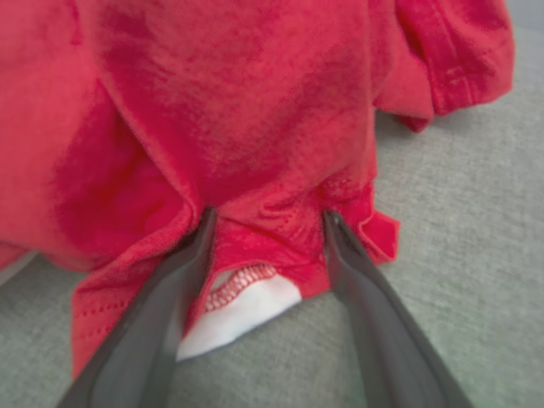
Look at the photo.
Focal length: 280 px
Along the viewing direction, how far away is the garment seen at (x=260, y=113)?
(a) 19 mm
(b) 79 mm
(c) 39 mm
b
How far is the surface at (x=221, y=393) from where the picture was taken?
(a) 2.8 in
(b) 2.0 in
a
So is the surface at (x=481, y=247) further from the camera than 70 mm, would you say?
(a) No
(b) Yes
b
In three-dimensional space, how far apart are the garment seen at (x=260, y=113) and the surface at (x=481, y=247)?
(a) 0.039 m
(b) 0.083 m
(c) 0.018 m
b
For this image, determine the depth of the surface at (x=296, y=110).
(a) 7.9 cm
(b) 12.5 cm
a
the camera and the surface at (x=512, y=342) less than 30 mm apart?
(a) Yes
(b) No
b
